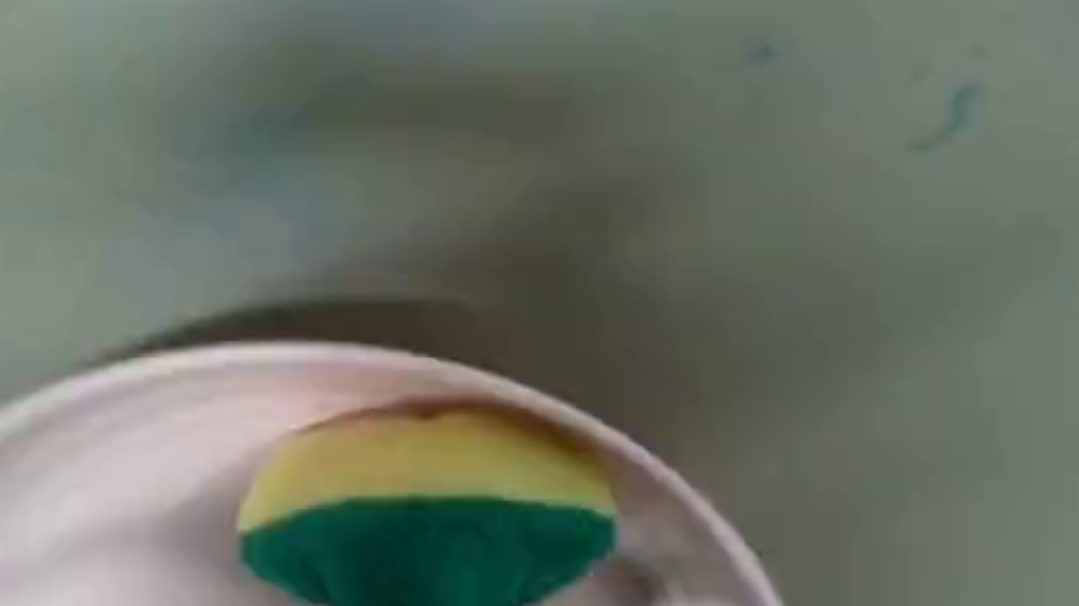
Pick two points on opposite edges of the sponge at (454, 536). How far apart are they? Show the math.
Actual size ≈ 5.3 cm
Edge pixels: (300, 431), (544, 597)
Apparent size = sqrt((544 - 300)^2 + (597 - 431)^2) = 295 px
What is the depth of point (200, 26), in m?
0.131
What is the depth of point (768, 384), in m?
0.160
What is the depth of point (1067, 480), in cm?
17.1
